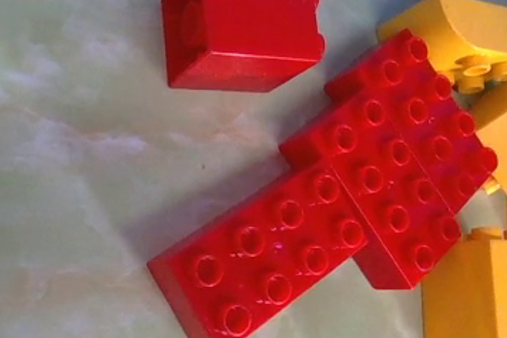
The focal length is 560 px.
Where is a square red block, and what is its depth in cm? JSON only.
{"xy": [241, 17], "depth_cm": 16.1}
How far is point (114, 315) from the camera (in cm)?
16.7
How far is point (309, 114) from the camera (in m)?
0.204
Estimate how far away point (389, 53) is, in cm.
19.7
